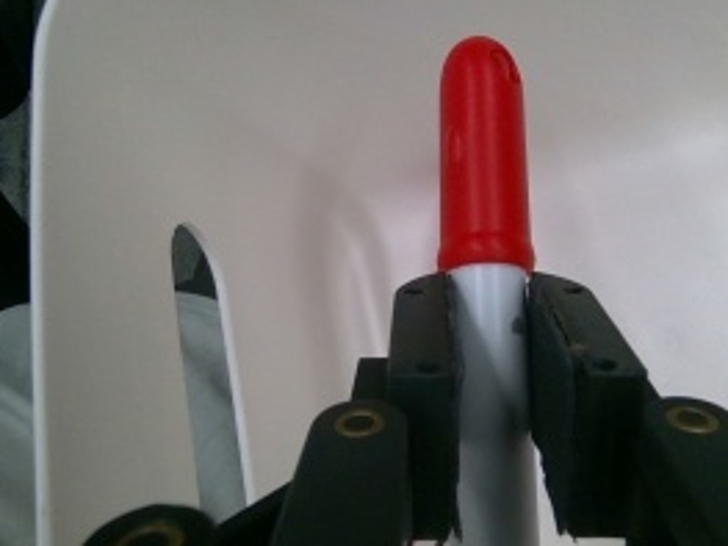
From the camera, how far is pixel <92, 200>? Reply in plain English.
The distance from the camera to pixel <92, 200> is 4.8 inches.
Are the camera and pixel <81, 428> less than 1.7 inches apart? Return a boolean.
False
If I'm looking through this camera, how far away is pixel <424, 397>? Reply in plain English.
Looking through the camera, pixel <424, 397> is about 2.9 inches away.
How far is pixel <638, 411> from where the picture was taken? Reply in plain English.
Pixel <638, 411> is at a depth of 2.8 inches.
